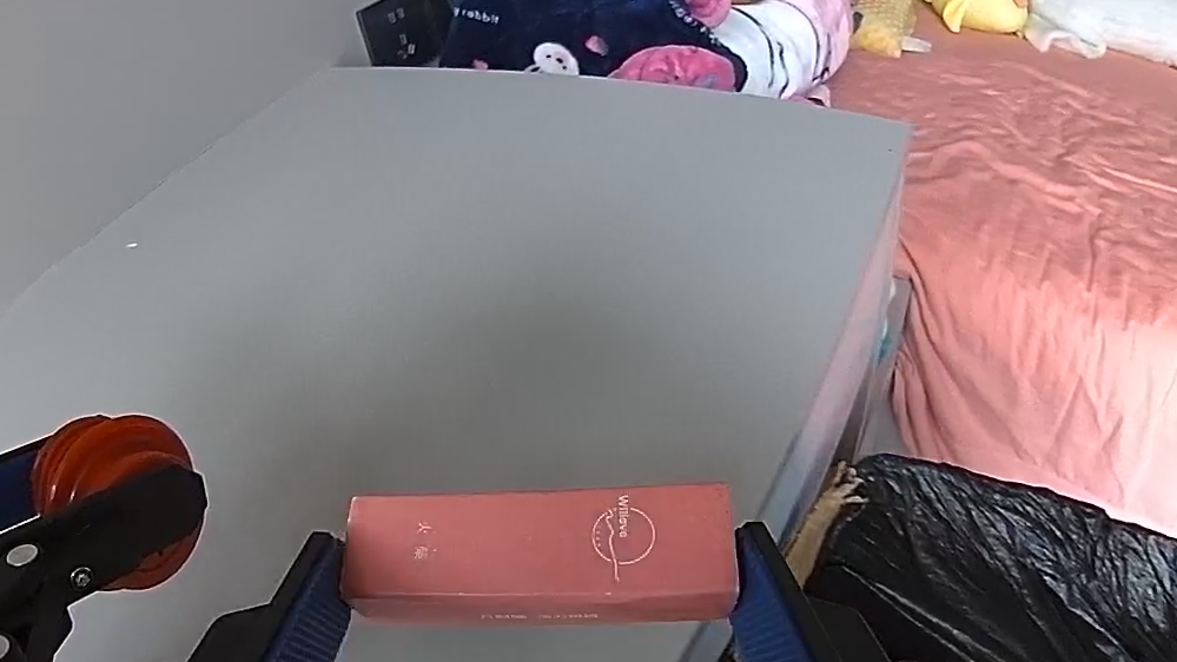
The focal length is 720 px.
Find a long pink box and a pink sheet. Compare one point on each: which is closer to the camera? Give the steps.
Long pink box: at (566, 555), depth ≈ 11.1 cm
Pink sheet: at (1102, 348), depth ≈ 62.3 cm
Depths: 11.1 < 62.3
Closer: long pink box
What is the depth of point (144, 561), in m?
0.138
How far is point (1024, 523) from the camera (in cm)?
28.2
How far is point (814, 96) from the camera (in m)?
0.893
